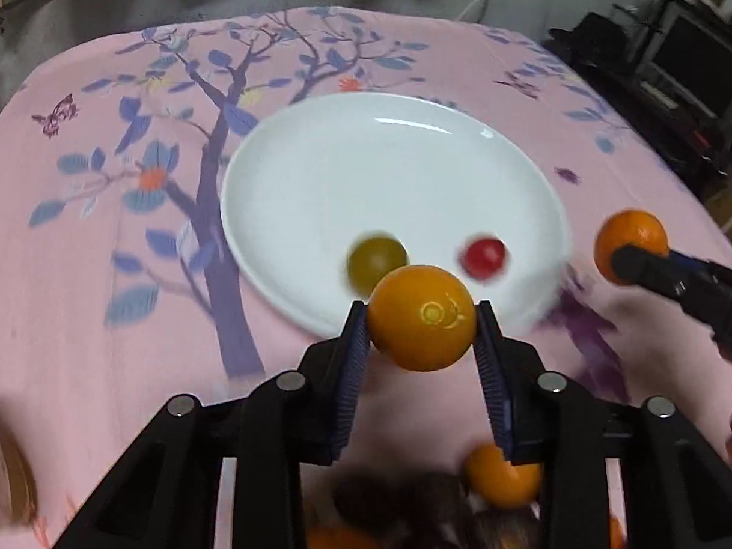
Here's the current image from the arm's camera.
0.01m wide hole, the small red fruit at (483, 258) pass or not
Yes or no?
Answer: No
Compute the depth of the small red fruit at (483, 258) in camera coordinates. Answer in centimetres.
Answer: About 24.1cm
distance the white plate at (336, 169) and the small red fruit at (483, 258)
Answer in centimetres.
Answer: About 13.9cm
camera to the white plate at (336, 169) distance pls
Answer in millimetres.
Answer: About 293mm
